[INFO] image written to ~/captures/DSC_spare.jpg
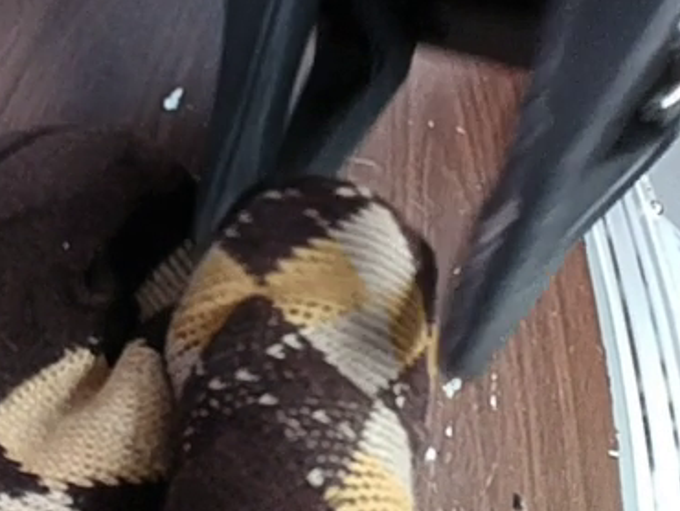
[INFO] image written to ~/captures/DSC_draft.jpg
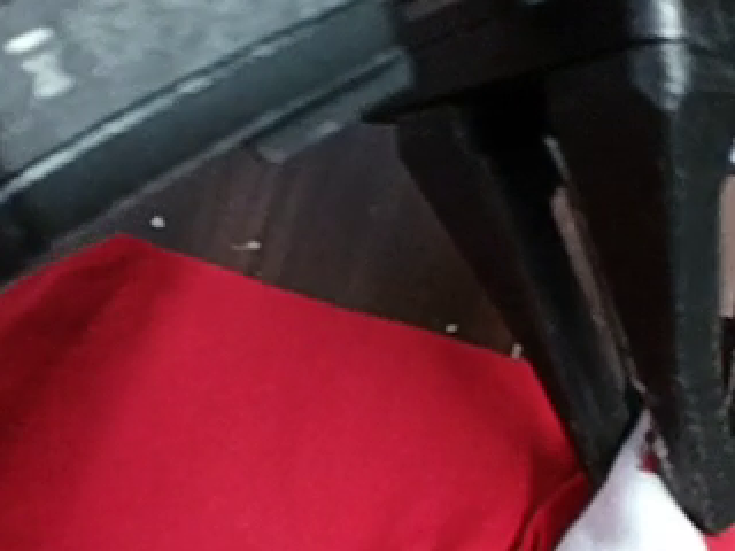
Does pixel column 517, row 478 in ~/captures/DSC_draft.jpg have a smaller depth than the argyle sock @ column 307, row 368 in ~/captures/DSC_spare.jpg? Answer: no
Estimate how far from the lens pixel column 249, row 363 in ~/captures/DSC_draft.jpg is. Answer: 15.6 cm
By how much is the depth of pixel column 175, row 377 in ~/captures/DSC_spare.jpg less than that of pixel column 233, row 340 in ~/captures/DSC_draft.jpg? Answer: 7.8 cm
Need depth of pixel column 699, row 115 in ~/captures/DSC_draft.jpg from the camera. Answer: 8.3 cm
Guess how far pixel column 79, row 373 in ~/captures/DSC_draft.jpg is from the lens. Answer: 15.4 cm
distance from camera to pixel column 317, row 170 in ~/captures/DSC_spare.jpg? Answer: 11.3 cm
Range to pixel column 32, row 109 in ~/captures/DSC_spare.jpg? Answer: 11.4 cm
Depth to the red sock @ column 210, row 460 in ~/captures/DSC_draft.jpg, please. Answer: 14.4 cm
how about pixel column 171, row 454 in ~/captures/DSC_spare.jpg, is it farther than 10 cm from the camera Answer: no
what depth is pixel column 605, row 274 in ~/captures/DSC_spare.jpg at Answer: 25.1 cm
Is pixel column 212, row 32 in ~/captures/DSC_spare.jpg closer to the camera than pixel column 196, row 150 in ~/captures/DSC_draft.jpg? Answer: no
